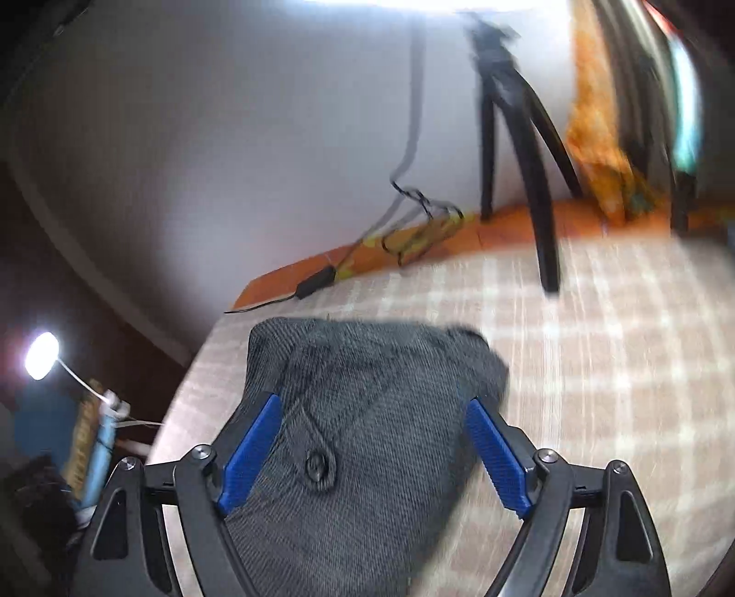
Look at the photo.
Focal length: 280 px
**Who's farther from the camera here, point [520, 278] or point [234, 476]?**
Between point [520, 278] and point [234, 476], the more distant from the lens is point [520, 278].

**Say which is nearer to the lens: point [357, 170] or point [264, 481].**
Of point [357, 170] and point [264, 481], the shallower in depth is point [264, 481].

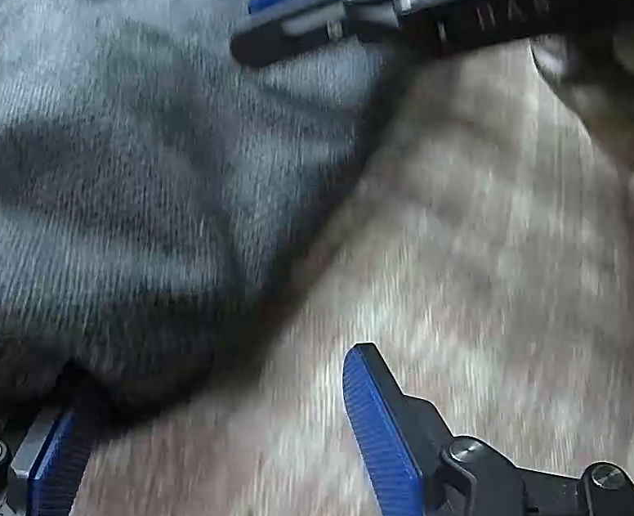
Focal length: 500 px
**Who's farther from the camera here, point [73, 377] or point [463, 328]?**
Between point [73, 377] and point [463, 328], the more distant from the lens is point [463, 328].

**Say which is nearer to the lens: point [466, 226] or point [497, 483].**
Of point [466, 226] and point [497, 483], the shallower in depth is point [497, 483].

